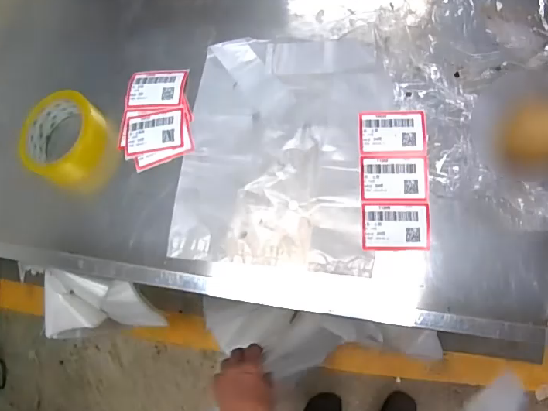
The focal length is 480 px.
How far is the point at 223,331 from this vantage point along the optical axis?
2.478 feet

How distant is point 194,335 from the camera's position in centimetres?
128.7

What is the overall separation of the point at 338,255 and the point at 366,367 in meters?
0.84

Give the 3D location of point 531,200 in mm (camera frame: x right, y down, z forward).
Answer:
(267, -12, 447)

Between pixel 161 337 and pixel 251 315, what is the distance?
2.205 ft

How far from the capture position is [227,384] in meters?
0.56

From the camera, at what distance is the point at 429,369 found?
117.9 cm

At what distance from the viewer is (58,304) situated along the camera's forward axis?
0.71 m

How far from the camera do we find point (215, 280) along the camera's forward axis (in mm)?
478

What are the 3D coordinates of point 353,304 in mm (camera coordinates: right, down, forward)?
(78, 98, 458)

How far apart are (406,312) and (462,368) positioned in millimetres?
874

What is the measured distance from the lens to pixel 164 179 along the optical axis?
521mm

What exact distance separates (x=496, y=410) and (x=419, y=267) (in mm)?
404

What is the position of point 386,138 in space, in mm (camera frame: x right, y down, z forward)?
(119, -73, 497)

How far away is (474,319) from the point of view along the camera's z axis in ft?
1.41

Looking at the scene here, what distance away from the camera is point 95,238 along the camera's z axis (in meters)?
0.51
